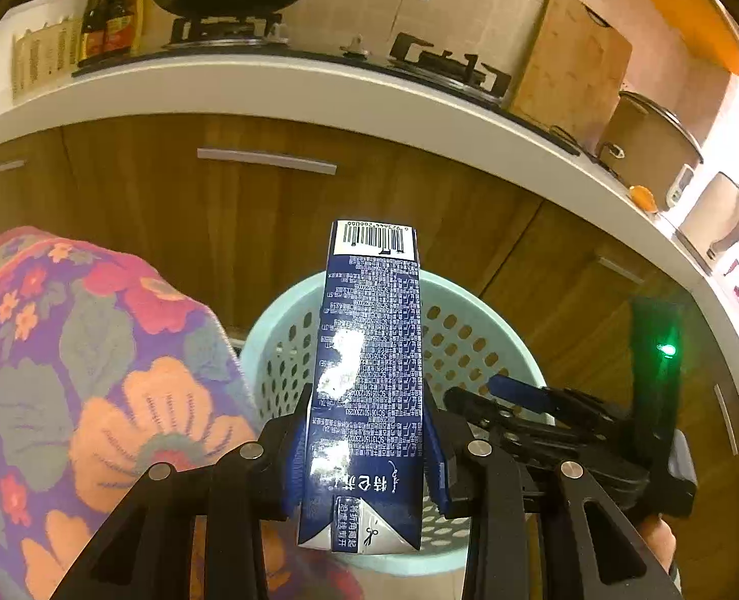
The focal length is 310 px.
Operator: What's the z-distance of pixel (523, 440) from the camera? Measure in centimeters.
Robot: 12.6 cm
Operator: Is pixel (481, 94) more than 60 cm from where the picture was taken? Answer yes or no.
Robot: no
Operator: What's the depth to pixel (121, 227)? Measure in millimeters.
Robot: 319 mm
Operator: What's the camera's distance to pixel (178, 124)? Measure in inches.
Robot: 9.2 in
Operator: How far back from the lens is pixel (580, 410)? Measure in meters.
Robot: 0.173 m
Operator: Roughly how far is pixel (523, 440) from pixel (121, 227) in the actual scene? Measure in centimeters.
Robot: 48.5 cm
